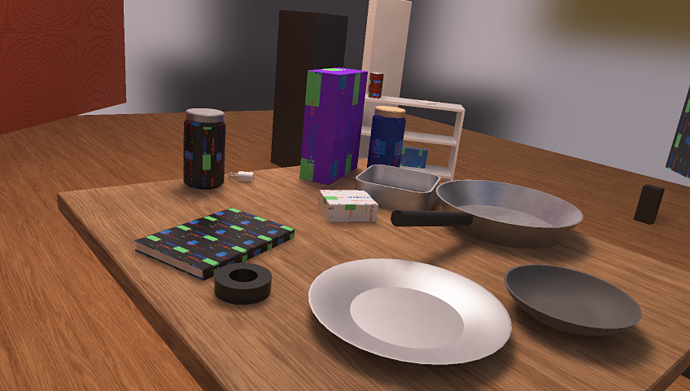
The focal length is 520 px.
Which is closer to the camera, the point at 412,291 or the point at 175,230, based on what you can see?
the point at 412,291

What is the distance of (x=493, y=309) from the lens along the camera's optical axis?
1.871 ft

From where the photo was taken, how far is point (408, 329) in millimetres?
538

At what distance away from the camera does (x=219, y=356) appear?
18.52 inches

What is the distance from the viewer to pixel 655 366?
0.53 metres

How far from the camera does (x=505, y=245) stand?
797 mm

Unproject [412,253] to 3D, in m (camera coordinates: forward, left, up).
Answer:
(0.735, -0.097, -0.083)

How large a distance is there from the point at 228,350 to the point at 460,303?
26.8cm

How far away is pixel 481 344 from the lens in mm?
506

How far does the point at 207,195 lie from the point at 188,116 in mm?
139

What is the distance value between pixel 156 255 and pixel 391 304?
0.29 meters

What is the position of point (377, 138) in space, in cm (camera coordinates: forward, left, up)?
(107.5, -6.7, 11.8)

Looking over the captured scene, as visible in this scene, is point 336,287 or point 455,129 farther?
point 455,129

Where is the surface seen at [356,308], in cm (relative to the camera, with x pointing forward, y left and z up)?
(56.8, -1.3, -12.4)

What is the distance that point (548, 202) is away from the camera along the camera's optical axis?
0.93 metres

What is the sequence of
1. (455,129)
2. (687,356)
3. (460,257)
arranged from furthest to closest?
(455,129), (460,257), (687,356)

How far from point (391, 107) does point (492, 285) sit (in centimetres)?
53.0

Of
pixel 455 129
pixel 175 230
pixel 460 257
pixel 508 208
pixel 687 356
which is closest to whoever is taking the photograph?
pixel 687 356

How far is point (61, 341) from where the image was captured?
1568mm

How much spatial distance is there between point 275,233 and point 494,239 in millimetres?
336

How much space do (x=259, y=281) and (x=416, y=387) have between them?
0.686 feet

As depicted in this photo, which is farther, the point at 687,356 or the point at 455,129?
the point at 455,129

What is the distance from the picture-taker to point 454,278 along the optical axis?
0.63 m
